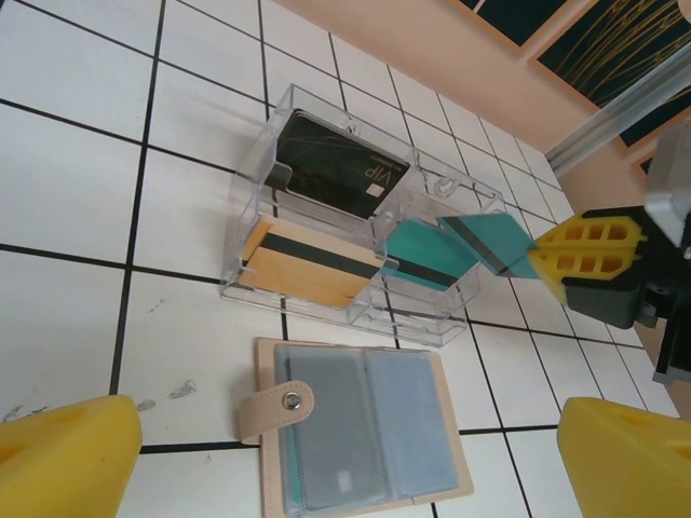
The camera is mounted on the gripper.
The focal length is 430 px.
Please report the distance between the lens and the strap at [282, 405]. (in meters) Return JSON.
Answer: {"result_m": 0.229}
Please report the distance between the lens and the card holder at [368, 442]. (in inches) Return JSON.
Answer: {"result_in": 10.7}
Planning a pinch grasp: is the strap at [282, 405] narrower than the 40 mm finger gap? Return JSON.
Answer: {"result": true}
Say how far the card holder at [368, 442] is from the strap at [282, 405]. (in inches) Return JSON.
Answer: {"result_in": 3.0}
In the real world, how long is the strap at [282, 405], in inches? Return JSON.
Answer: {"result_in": 1.7}
